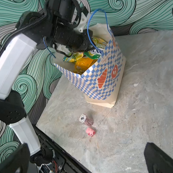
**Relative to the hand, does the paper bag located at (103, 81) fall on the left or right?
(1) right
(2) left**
1

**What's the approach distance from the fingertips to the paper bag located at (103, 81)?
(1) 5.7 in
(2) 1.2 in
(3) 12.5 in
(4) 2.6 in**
3

